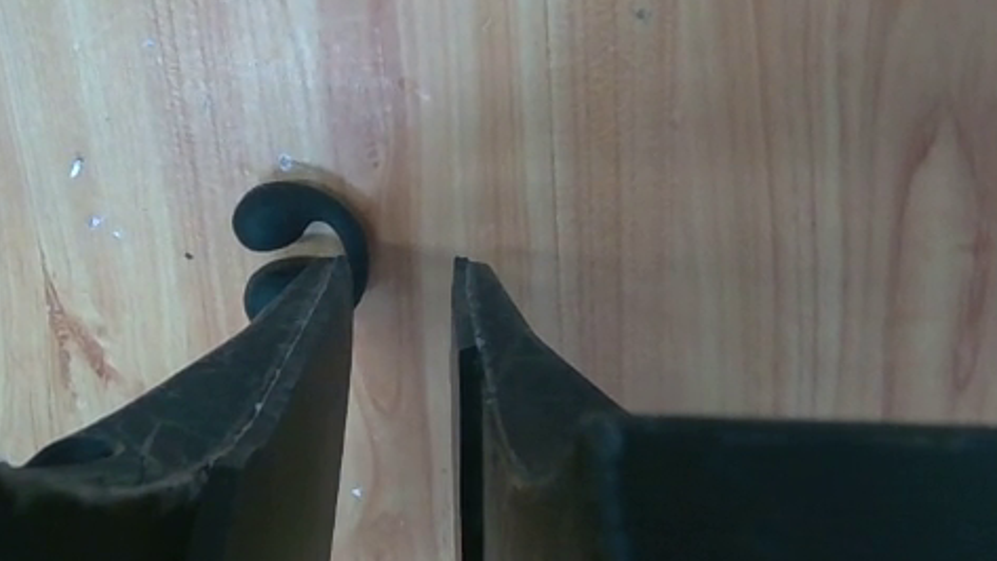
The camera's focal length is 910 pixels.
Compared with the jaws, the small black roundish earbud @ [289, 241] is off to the left.
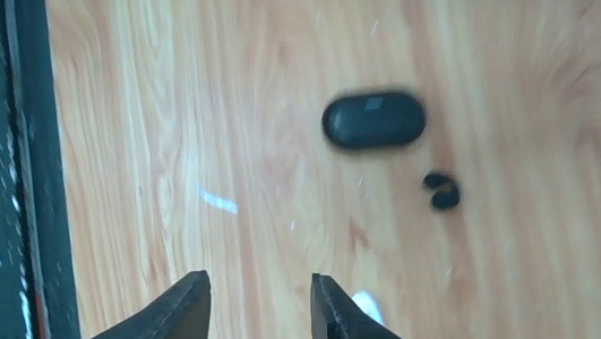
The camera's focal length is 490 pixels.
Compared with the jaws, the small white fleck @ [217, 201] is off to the left.
